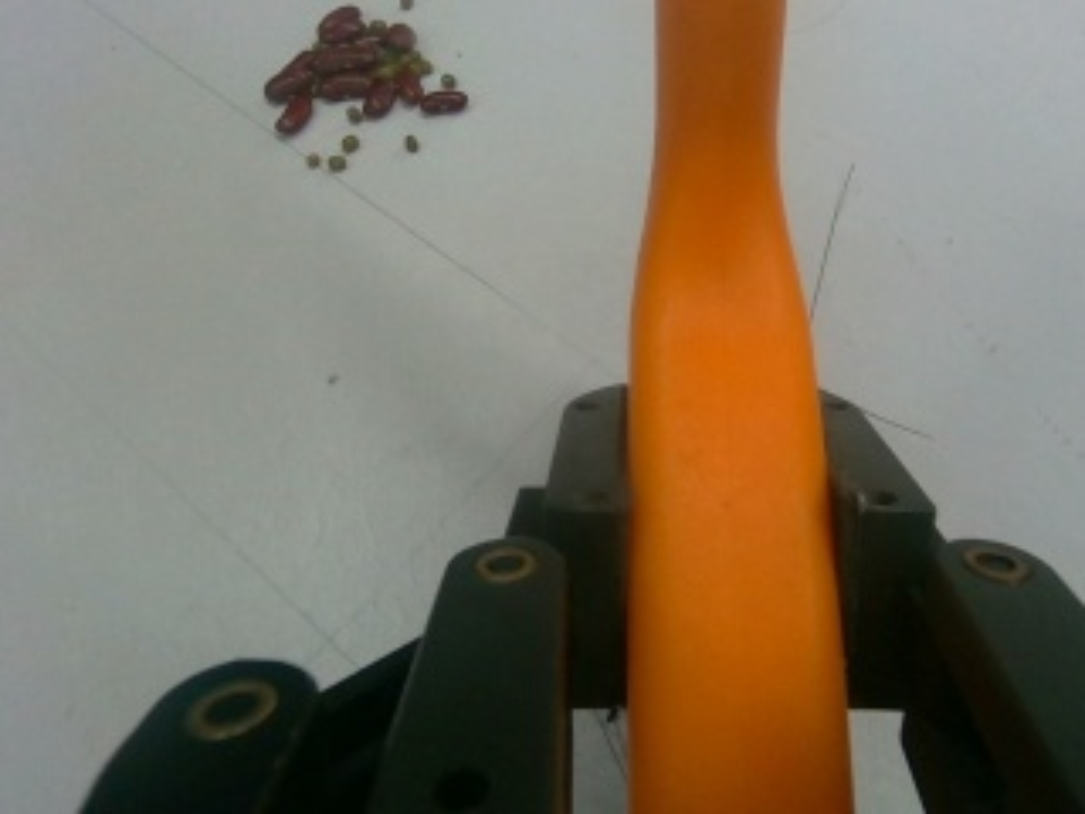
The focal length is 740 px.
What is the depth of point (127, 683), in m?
0.160
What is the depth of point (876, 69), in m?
0.249
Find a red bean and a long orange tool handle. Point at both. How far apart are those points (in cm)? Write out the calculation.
Red bean: pixel (449, 100), depth ≈ 23.4 cm
Long orange tool handle: pixel (737, 663), depth ≈ 7.2 cm
Offset across the image ≈ 14.1 cm
Depth offset = 23.4 − 7.2 = 16.2 cm
Distance = √(offset across the image² + depth offset²) = √(14.1² + 16.2²) = 21.5 cm
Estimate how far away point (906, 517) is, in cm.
7.5
